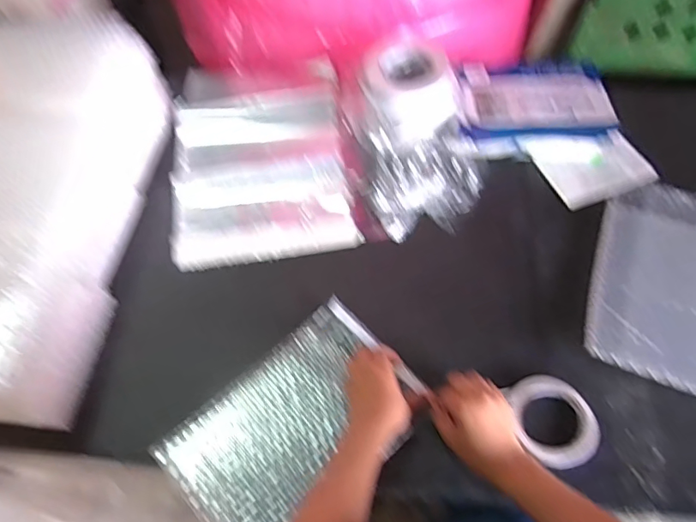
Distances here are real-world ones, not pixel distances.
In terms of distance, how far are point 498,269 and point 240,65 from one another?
585 mm

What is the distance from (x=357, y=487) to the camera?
0.425 metres

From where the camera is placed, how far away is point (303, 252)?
717mm

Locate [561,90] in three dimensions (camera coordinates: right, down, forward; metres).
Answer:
(0.326, -0.256, 0.825)

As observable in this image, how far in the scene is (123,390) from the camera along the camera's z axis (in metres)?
0.636

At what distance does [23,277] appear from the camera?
1.709 ft

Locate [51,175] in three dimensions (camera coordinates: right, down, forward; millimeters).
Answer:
(-373, -105, 604)

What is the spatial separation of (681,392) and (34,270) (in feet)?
2.532

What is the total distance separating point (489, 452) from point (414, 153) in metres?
0.420

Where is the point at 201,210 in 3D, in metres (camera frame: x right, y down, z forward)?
(-0.231, -0.075, 0.761)

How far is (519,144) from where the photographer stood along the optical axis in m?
0.811

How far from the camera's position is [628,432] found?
59.2 centimetres

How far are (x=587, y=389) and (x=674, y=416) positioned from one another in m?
0.100

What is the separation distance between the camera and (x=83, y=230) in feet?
2.092

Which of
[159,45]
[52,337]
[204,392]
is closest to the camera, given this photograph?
[52,337]

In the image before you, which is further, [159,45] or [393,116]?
[159,45]

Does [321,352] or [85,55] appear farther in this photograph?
[85,55]

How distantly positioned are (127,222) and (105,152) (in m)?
0.102

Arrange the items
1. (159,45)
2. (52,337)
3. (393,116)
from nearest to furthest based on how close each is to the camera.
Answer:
(52,337) < (393,116) < (159,45)

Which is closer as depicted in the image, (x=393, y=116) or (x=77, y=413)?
(x=77, y=413)

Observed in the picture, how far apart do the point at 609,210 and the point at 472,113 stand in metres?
0.249

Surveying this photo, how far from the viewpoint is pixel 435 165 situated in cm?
73.3

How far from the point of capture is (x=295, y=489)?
53.1 centimetres
